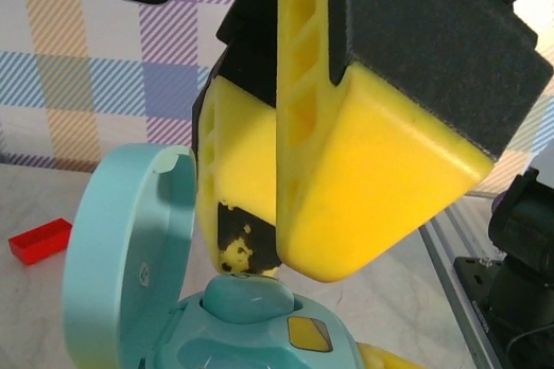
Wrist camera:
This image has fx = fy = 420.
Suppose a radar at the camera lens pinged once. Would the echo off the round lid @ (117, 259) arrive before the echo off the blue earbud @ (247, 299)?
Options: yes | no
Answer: yes
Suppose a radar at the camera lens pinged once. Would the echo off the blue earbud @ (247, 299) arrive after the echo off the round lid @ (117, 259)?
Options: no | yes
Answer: yes
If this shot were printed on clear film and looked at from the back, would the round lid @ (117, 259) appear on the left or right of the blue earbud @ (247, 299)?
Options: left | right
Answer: right
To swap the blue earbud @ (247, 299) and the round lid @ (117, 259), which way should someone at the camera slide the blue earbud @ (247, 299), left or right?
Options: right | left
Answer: left
